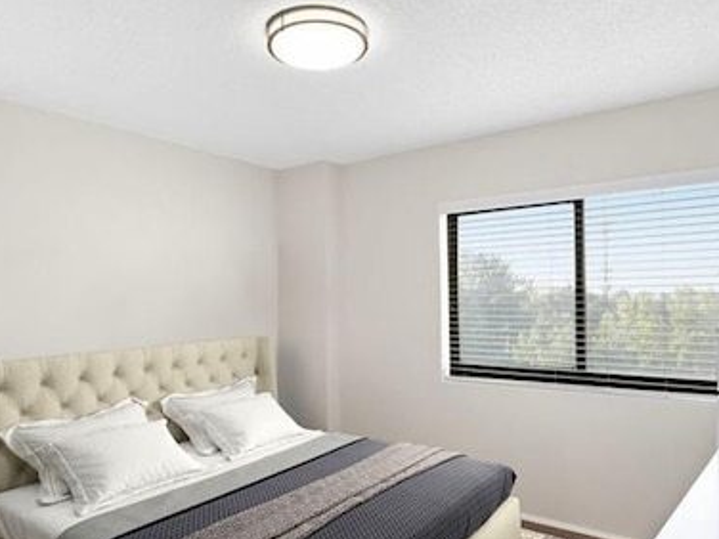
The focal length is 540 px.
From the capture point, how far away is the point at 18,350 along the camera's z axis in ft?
9.27

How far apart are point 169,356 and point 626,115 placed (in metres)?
3.08

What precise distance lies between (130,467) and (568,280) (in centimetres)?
269

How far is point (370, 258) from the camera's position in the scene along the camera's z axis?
410cm

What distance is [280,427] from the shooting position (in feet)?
10.8

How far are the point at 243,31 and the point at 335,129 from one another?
4.11 ft

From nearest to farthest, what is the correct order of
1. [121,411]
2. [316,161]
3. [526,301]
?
1. [121,411]
2. [526,301]
3. [316,161]

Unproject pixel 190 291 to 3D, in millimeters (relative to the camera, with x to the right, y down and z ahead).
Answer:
(-1180, 164, 3738)

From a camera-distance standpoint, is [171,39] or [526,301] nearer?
[171,39]

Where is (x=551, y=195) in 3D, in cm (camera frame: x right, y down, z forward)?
(118, -44, 335)

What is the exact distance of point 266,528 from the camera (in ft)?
6.50

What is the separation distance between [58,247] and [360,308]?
2.08m

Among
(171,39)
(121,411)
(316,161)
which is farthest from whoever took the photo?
(316,161)

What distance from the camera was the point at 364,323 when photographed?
13.5 feet

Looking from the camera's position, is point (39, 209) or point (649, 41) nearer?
point (649, 41)

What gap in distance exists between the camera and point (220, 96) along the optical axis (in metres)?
2.89

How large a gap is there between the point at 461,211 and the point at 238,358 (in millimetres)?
1884

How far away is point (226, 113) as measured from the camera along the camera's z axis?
123 inches

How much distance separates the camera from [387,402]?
3.97m

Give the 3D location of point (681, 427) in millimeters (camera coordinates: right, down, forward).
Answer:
(1745, 861, 2858)

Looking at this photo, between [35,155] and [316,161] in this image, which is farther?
[316,161]

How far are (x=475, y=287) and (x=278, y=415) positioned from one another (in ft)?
5.23

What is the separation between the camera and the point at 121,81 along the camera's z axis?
2.67 meters
